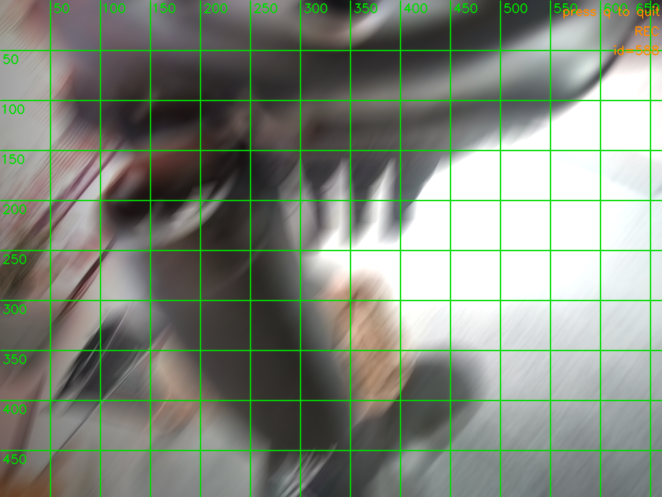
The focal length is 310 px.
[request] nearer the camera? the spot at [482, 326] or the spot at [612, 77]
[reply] spot at [482, 326]
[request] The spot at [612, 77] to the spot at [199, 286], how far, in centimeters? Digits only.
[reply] 93.2
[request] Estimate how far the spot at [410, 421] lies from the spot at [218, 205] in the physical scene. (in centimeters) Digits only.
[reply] 52.0
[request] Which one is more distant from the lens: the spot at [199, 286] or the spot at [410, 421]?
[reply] spot at [410, 421]
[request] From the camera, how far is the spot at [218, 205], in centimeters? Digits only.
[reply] 5.8
